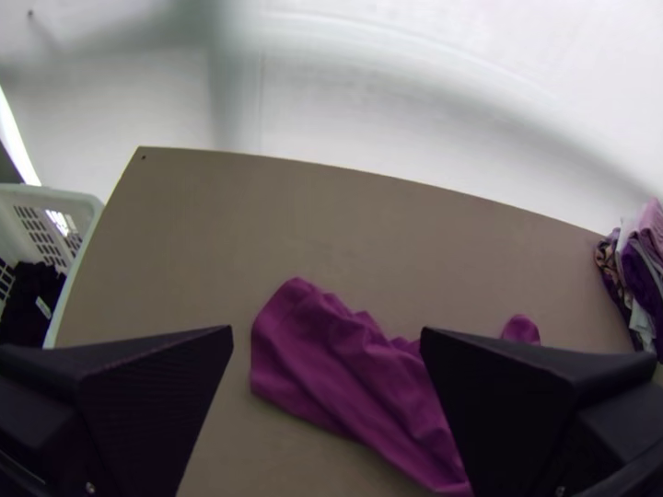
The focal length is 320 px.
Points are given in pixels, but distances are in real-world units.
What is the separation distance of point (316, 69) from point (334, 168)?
0.157 m

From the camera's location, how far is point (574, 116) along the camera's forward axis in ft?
1.408

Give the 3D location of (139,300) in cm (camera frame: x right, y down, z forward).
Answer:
(-22.4, 6.0, 31.9)

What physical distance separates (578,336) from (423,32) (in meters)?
0.534

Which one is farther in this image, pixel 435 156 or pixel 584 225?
pixel 584 225

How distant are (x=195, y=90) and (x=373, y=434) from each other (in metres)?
0.528

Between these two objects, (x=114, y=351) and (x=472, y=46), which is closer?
(x=114, y=351)

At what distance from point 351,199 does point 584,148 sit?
527 mm

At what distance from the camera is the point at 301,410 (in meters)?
0.286

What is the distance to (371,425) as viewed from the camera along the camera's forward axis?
280 millimetres

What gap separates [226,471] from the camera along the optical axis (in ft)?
0.806

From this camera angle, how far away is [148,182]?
0.405 metres

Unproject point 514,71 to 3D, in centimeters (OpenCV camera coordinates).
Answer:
(29.0, -28.1, 38.4)

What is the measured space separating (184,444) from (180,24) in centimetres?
47.6

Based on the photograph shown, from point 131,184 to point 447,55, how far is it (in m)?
0.504

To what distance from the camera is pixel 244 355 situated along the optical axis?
0.314 metres

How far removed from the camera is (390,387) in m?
0.297

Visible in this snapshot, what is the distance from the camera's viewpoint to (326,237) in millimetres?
409

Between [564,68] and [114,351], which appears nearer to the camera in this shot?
[114,351]

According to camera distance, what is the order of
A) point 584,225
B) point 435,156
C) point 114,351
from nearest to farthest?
point 114,351
point 435,156
point 584,225

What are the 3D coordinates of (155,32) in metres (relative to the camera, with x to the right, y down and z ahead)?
(-0.249, -0.310, 0.322)

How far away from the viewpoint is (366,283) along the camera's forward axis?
38.5cm

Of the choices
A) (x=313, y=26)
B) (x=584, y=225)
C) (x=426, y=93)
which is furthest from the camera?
(x=584, y=225)
